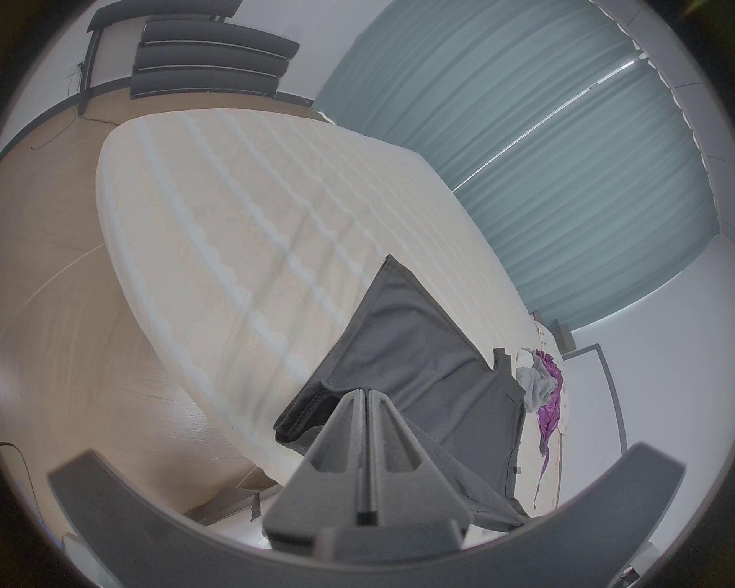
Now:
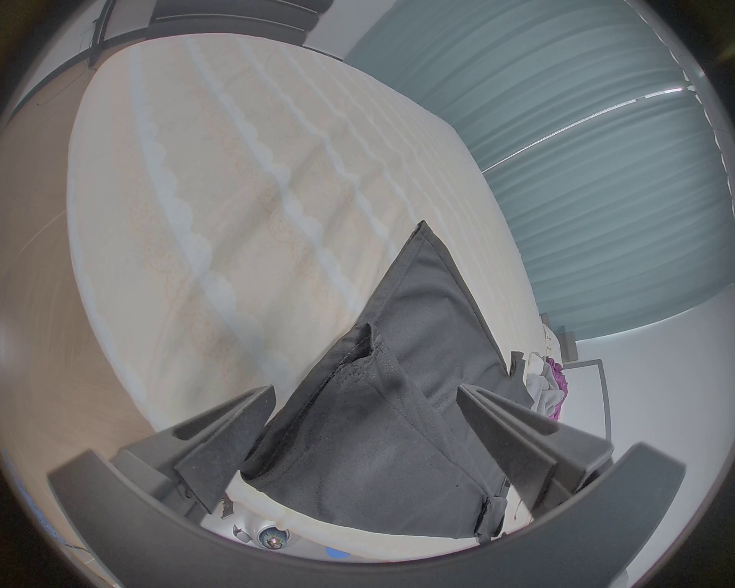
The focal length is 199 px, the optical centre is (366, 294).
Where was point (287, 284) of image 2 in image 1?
[298, 312]
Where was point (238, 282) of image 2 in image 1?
[269, 314]
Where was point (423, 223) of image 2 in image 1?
[389, 256]
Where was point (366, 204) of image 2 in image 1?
[344, 251]
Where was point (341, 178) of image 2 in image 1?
[324, 236]
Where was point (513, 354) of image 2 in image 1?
[495, 350]
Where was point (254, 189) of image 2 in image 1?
[269, 255]
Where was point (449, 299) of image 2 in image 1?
[416, 311]
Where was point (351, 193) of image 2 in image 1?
[332, 246]
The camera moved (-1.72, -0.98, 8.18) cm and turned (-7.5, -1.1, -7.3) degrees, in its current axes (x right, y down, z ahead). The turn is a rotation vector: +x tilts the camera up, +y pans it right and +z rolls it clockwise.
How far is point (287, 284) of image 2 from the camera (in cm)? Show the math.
Match in image 1: (298, 312)
Lens distortion: small
With the camera's turn undone = (298, 312) rotated by (7.5, 1.1, 7.3) degrees = (302, 277)
Parallax in x = 302 - 287 = 15 px
Pixels from centre = 302 - 366 = -64 px
Depth = (focal length * move right - pixels from centre * move ahead) / parallax = (199 * (-1.72) - (-64) * 8.18) / 15 = (-342.28 - (-523.52)) / 15 = 181.24 / 15 = 12.1 cm
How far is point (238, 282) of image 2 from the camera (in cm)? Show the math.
Match in image 1: (269, 314)
Lens distortion: too large to triangulate
Estimated depth: about 10.6 cm
